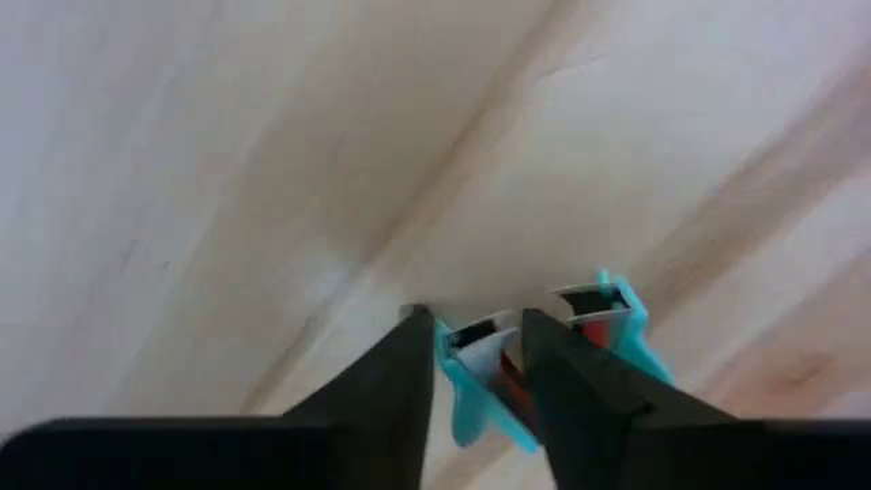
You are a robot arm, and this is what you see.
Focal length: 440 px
Tell the distance of the fingers tips to the small teal plastic stapler remover seen at x=477, y=357. [mm] Leave out the unit.
=> 8
